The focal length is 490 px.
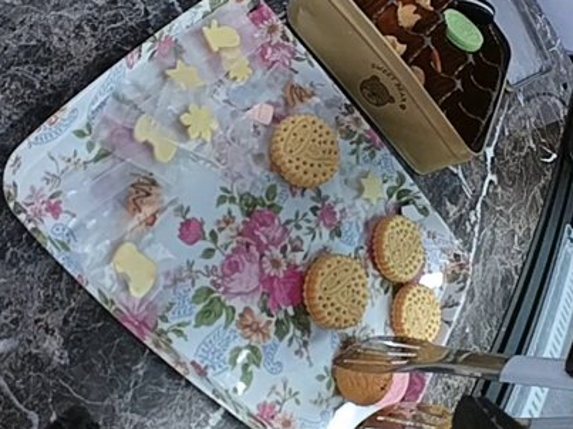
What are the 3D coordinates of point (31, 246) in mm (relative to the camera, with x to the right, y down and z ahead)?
(-124, 17, 216)

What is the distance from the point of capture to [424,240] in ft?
1.232

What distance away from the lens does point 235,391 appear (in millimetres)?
263

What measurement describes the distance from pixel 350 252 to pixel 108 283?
164 millimetres

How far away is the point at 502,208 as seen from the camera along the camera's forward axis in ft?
1.525

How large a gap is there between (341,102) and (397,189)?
0.078 m

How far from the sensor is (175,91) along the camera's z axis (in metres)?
0.266

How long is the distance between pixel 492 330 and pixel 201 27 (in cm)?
35.8

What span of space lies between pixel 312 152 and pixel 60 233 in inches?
6.40

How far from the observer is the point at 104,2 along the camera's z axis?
259 millimetres

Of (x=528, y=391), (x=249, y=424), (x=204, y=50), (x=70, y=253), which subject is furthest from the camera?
(x=528, y=391)

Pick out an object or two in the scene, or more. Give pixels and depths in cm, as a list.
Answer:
- golden cookie (373, 384): 30.4 cm
- gold tin (367, 66): 33.5 cm
- flower-patterned tray (53, 164): 22.5 cm

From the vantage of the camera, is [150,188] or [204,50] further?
[204,50]

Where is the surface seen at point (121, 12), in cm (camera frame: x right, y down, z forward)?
(-9.9, -12.1, 26.5)

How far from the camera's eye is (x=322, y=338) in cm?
30.2

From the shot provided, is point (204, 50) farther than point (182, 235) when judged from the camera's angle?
Yes

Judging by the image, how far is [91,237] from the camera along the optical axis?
230 mm

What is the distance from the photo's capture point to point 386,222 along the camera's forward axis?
13.47 inches
